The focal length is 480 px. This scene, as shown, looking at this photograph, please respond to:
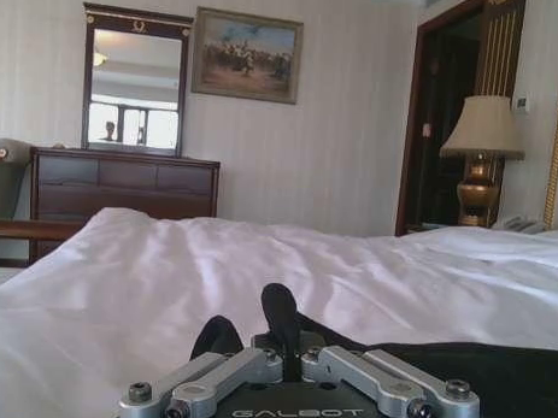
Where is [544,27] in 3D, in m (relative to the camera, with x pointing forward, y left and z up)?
(2.654, -1.417, 0.972)

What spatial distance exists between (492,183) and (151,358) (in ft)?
8.642

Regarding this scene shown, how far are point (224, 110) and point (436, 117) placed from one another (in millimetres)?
1645

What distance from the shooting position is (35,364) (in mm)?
300

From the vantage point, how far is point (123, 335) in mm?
428

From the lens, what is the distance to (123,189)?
296.6cm

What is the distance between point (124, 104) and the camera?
336.3 cm

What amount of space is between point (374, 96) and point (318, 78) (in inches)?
18.92

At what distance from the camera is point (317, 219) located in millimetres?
3832

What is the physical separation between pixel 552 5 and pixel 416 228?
1.358 metres

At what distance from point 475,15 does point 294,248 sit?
2985 millimetres

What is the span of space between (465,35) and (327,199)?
1623mm

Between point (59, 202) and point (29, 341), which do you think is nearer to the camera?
point (29, 341)

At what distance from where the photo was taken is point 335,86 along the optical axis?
12.437ft

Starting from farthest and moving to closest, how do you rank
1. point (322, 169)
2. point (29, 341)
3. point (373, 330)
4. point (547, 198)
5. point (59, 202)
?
1. point (322, 169)
2. point (59, 202)
3. point (547, 198)
4. point (373, 330)
5. point (29, 341)

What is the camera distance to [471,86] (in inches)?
147.64

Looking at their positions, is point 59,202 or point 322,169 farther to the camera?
point 322,169

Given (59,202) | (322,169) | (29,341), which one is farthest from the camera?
(322,169)

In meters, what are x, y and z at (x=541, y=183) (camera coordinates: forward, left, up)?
(2.558, -1.373, 0.130)

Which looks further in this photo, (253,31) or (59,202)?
(253,31)

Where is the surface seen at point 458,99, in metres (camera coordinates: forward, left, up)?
(3.772, -1.378, 0.841)

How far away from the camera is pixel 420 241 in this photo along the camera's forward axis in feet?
5.585

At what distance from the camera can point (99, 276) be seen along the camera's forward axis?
1.918ft
